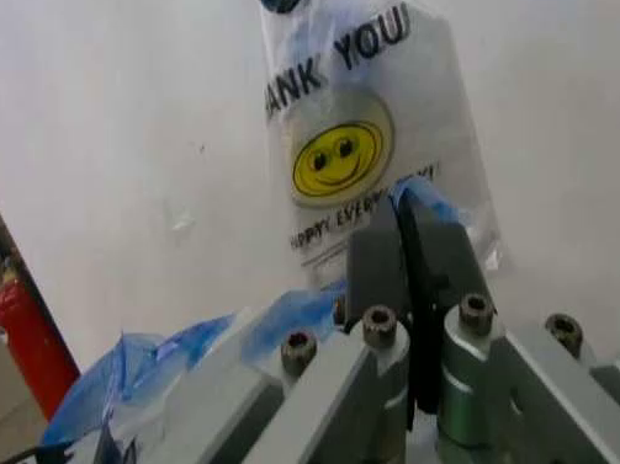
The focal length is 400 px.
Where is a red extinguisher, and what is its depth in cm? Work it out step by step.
Pixel: (41, 355)
Endpoints: (11, 353), (56, 329)
Span in pixels = √((56 - 11)² + (353 - 329)²) = 51 px
Real span ≈ 10.7 cm
Distance from the camera = focal length · real span / span in pixels = 400 · 10.7 / 51 = 83.9 cm
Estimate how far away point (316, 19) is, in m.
0.471
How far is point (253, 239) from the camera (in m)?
0.622
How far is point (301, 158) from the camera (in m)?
0.499
